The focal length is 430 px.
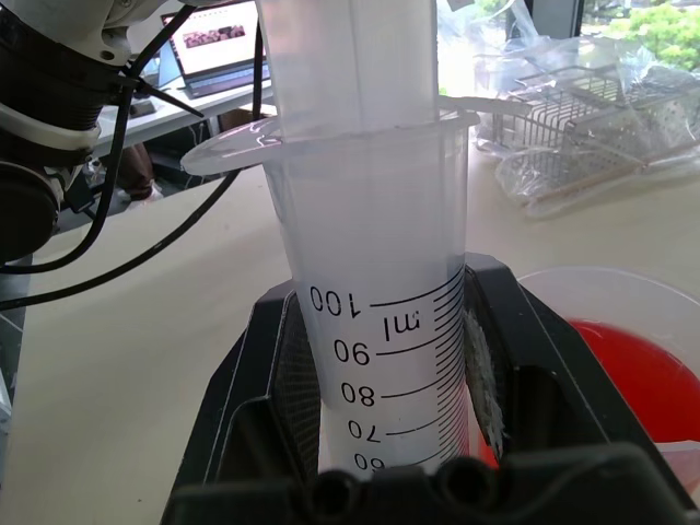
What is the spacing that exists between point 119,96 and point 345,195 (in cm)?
21.7

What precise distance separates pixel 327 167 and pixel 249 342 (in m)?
0.03

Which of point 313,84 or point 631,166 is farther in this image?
point 631,166

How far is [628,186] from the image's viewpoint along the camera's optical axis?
47.4 centimetres

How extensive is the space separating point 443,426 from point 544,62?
537 millimetres

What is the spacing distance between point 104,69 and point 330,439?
0.21 meters

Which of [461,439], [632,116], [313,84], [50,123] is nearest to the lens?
[313,84]

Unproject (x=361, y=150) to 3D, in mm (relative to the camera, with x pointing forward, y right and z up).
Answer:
(64, 3, 17)

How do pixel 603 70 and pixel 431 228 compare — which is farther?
pixel 603 70

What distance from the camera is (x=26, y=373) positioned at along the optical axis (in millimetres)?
320

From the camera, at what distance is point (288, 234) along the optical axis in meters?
0.07

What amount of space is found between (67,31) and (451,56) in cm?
49.1

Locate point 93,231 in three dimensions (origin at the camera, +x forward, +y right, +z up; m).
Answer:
(0.264, -0.154, 0.020)

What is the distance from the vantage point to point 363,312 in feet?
0.24

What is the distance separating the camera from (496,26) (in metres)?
0.57

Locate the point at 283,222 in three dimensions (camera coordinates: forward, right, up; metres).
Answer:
(0.074, -0.010, 0.007)

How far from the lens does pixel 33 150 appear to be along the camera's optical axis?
220 millimetres

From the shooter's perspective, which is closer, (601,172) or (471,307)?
(471,307)

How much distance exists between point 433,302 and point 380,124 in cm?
3.1

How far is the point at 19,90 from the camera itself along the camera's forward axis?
0.662ft

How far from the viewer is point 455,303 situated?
7.8 cm

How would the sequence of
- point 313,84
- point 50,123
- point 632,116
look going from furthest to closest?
1. point 632,116
2. point 50,123
3. point 313,84

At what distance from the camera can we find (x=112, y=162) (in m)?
0.26
